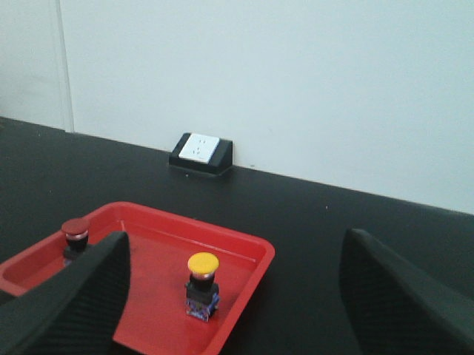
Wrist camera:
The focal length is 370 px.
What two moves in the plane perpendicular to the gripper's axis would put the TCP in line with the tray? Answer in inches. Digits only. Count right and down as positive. [-3.8, +11.0]
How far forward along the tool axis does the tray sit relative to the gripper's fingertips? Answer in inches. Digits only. 10.0
